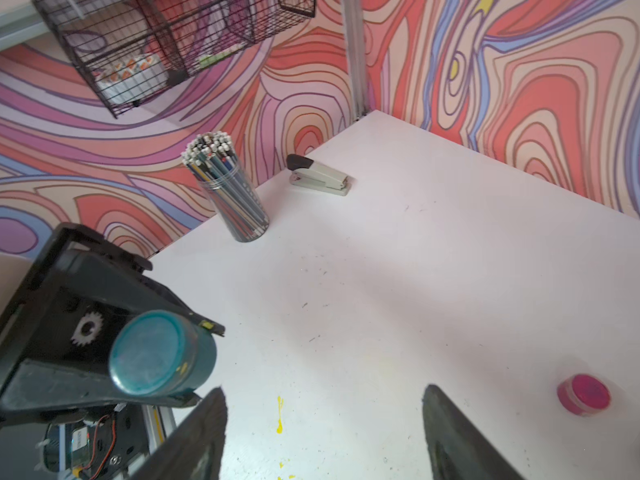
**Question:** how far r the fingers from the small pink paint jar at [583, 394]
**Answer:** 33.6 centimetres

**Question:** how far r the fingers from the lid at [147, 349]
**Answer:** 8.2 centimetres

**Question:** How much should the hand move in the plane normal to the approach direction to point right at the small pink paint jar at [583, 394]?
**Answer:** 26.3 centimetres right, 16.6 centimetres down

